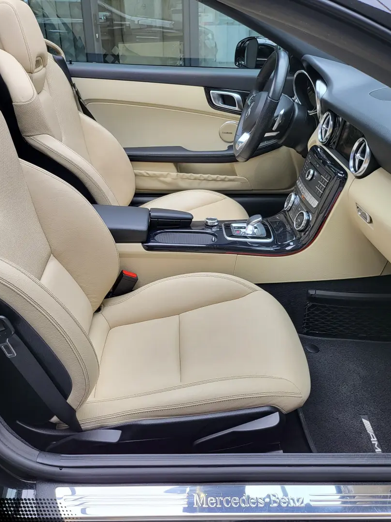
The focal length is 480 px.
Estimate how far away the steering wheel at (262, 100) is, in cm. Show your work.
Endpoints: (281, 47), (241, 161)
True size ≈ 39.5 cm
Size in pixels = √((281 − 241)² + (161 − 47)²) = 121 px
Distance from the camera = focal length × true size / size in pixels = 480 × 39.5 / 121 = 156.7 cm
